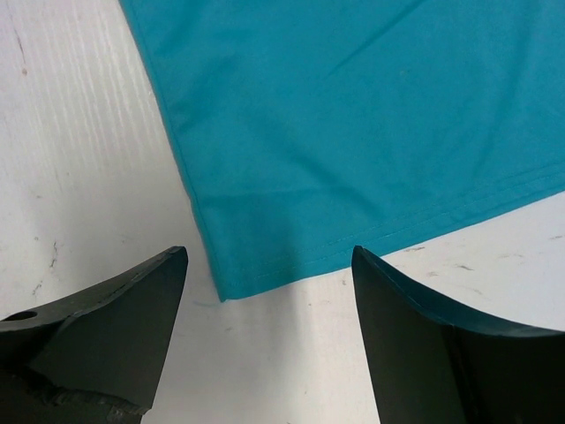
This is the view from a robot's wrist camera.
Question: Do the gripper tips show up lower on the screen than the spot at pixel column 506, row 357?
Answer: no

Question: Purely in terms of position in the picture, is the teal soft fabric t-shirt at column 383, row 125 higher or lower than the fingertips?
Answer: higher

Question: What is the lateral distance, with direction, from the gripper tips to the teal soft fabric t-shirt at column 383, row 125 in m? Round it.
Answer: 0.07 meters right

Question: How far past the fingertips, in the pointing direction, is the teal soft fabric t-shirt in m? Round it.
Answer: 0.10 meters

